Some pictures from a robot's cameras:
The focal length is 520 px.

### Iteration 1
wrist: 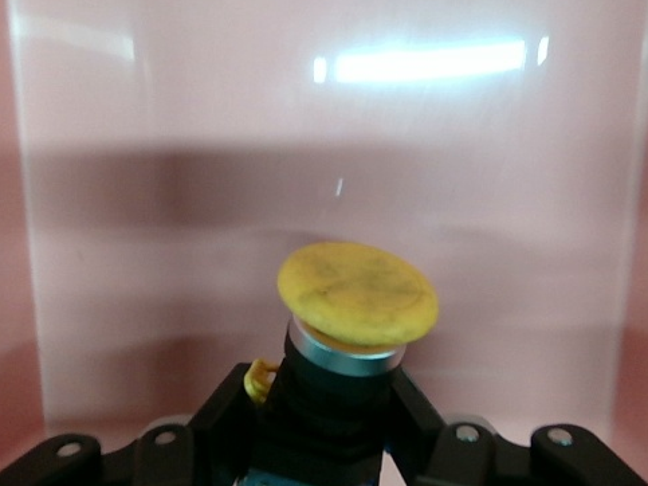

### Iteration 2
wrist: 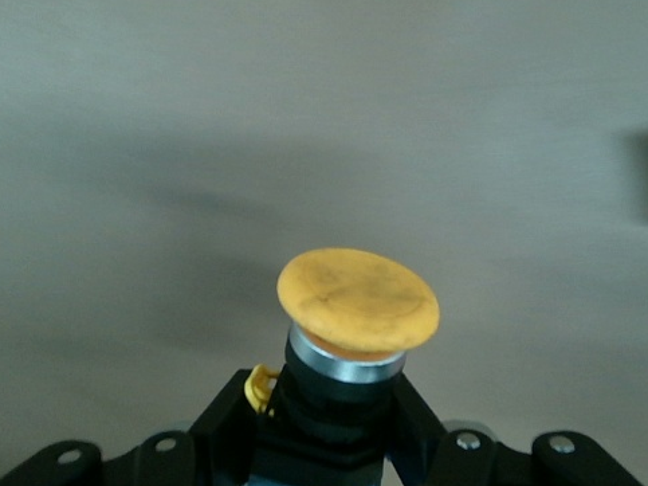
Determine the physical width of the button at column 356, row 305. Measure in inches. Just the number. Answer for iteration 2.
1.6
